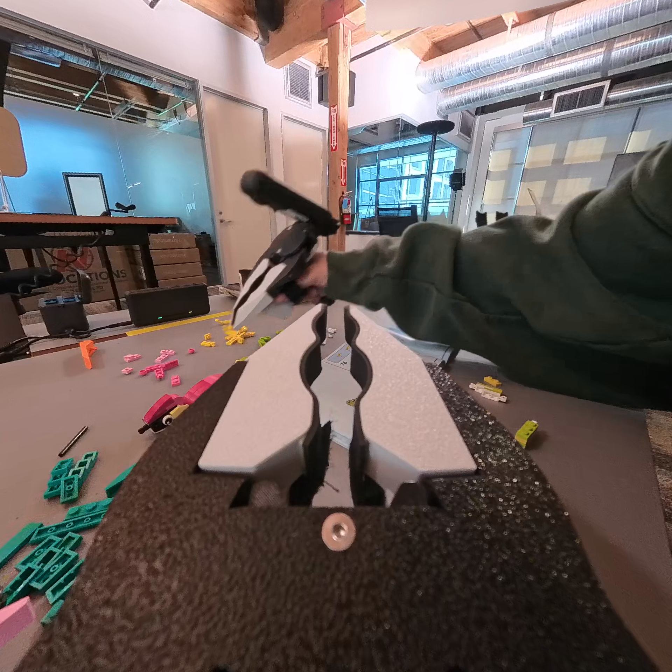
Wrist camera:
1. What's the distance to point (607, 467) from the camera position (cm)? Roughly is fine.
Approx. 21 centimetres.
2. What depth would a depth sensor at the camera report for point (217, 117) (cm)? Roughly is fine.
Approx. 361 centimetres.
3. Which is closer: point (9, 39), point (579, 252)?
Point (579, 252).
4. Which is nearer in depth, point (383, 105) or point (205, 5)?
Point (205, 5).
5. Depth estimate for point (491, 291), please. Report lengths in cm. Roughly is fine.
Approx. 30 centimetres.
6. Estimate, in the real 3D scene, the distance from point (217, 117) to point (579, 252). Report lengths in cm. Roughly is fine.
Approx. 465 centimetres.
